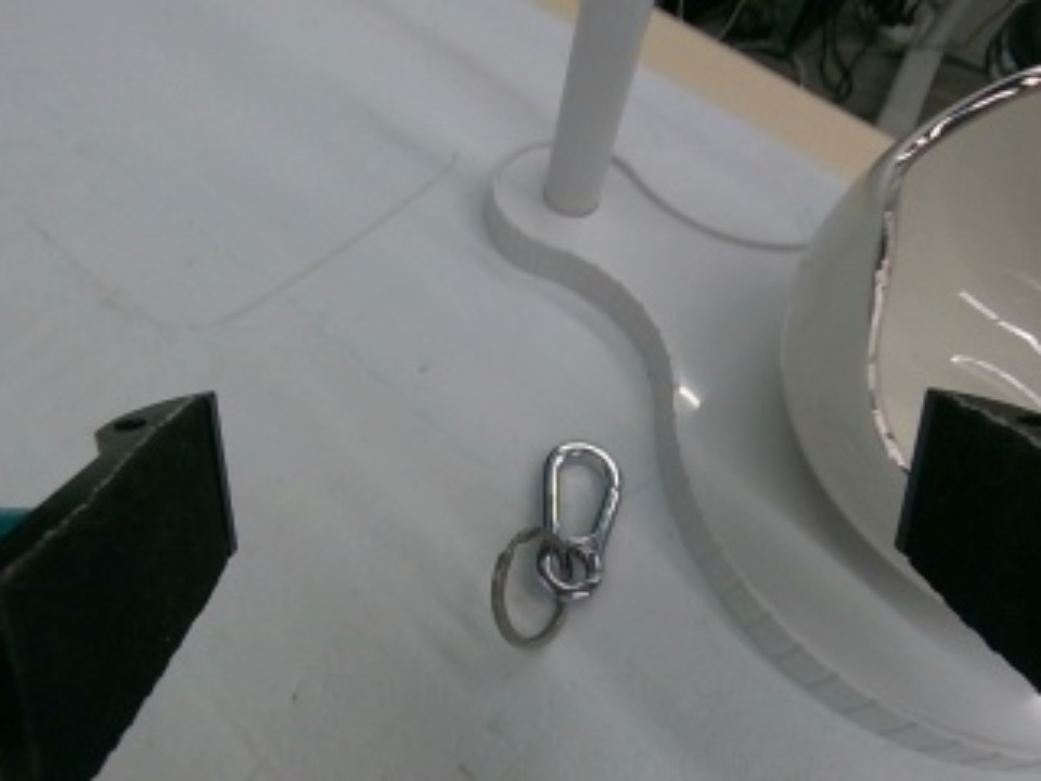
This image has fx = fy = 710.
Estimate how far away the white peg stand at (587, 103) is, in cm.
22.1
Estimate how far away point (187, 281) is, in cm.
22.8
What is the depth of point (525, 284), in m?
0.242
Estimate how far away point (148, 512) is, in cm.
7.4
